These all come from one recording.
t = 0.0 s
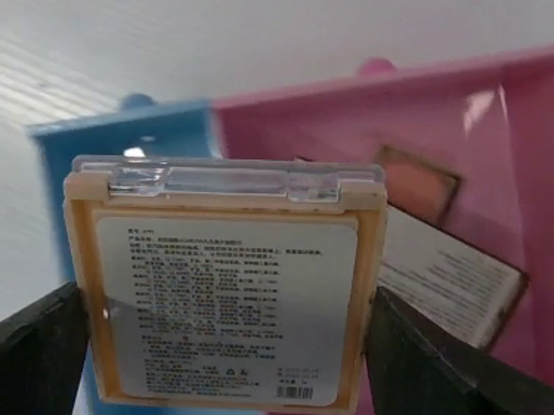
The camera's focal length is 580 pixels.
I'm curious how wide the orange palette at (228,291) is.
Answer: 69 millimeters.
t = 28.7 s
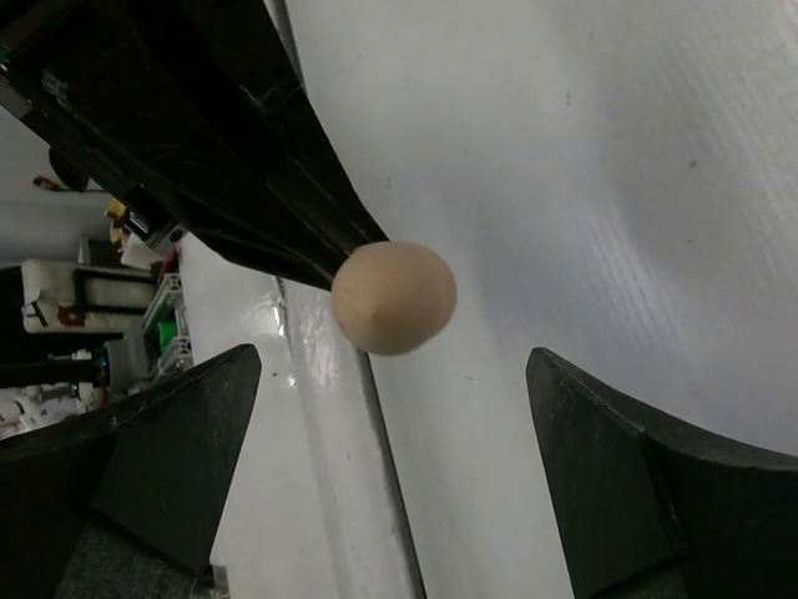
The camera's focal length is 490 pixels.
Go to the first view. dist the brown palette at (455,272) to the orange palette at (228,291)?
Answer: 174 millimeters.
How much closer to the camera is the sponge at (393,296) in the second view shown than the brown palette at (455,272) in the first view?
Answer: 150 millimeters.
